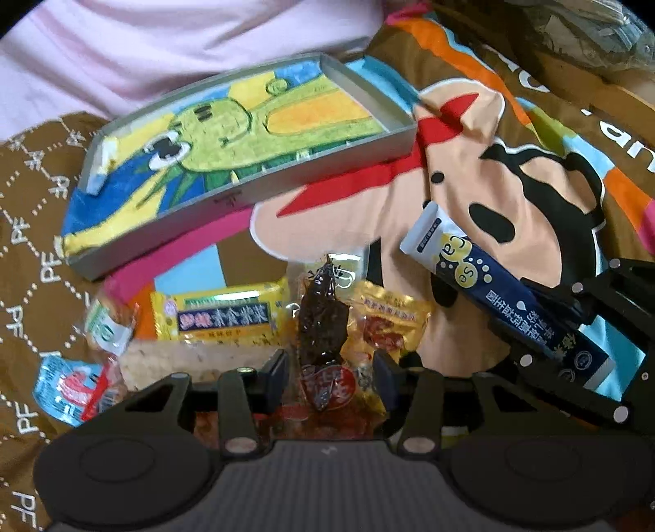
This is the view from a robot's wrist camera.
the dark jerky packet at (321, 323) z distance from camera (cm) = 15.9
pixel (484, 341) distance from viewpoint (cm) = 19.1
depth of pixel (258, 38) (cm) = 34.3
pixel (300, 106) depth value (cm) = 32.7
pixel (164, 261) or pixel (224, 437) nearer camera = pixel (224, 437)
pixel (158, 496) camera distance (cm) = 4.0
